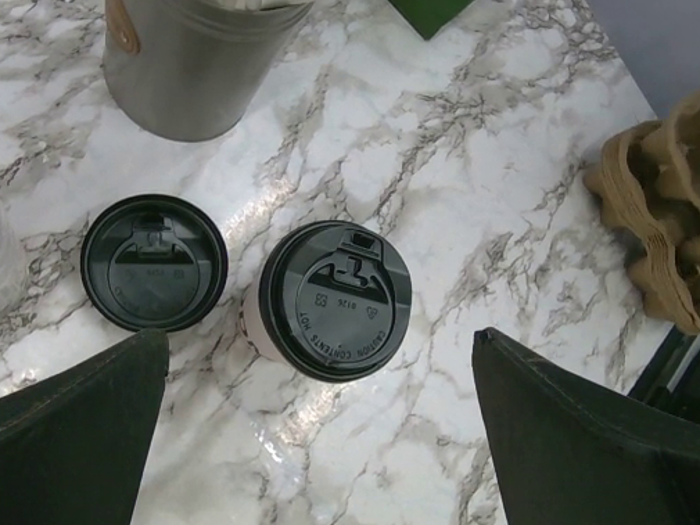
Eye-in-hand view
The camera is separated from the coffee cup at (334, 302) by 288 millimeters.
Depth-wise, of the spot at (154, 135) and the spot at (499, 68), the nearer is the spot at (154, 135).
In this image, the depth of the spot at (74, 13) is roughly 373 millimeters.
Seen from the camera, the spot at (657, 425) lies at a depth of 80 millimeters.
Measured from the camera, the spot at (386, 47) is 491 millimeters away.
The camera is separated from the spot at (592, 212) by 573 millimeters.
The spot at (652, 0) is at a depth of 625 millimeters.
